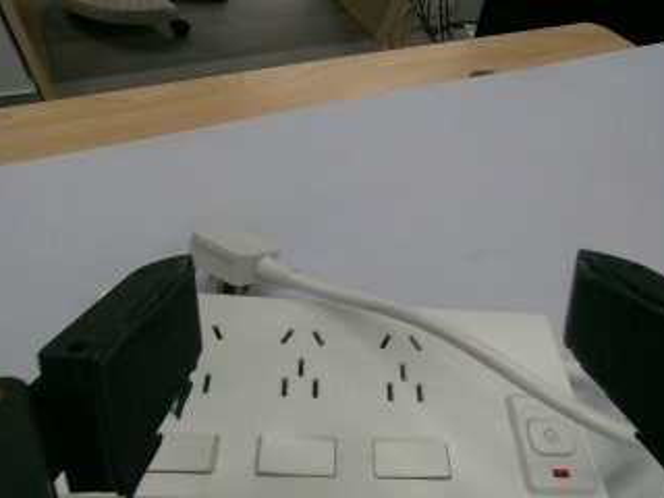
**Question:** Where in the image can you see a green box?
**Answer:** I can't answer that: there isn't a green box in the photo.

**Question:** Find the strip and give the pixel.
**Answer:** (353, 401)

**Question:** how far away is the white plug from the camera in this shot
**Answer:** 20.6 cm

